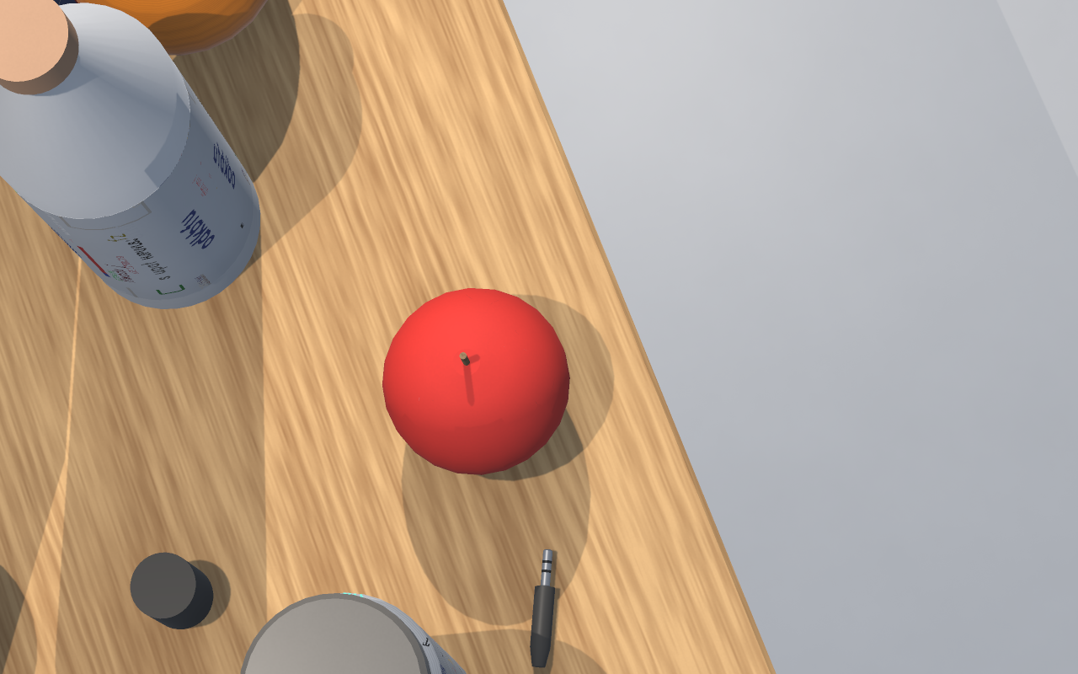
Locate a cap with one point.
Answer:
(171, 591)

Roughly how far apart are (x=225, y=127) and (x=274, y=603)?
18.8 centimetres

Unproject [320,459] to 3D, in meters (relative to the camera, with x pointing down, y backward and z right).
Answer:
(0.046, -1.022, -0.082)

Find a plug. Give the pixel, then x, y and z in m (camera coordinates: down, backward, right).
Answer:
(542, 615), at (0.102, -0.993, 0.001)

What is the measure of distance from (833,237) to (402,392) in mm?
964

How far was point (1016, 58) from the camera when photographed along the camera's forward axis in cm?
191.3

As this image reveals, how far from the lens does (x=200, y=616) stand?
1005 millimetres

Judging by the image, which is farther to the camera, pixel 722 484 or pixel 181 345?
pixel 722 484

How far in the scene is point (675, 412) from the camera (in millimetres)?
1876

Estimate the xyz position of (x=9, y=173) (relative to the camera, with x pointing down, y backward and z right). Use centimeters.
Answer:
(-5.4, -89.6, -17.5)

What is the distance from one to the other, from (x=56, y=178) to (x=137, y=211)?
0.042m

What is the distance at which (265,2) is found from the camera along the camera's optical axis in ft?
3.408

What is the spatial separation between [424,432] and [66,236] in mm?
144

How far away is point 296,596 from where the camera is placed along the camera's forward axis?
1.010 metres

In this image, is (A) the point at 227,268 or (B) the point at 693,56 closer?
(A) the point at 227,268

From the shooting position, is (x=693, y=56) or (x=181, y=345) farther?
(x=693, y=56)

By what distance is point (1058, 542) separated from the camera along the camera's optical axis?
6.010 ft

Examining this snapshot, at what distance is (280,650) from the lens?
86.0 centimetres

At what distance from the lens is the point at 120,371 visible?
1036 mm
